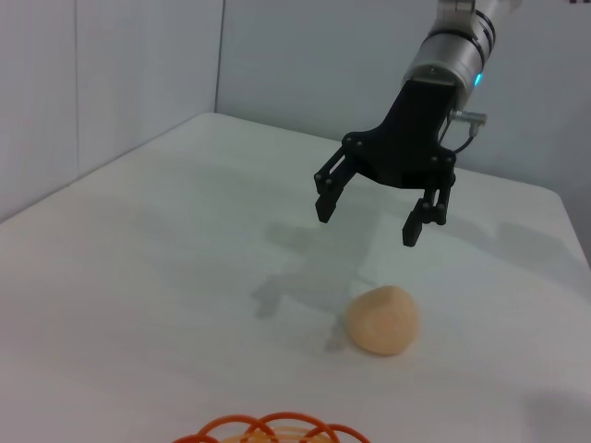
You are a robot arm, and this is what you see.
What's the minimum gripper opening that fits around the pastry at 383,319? 0.062 m, roughly.
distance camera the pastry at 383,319 The pastry at 383,319 sits about 0.444 m away.
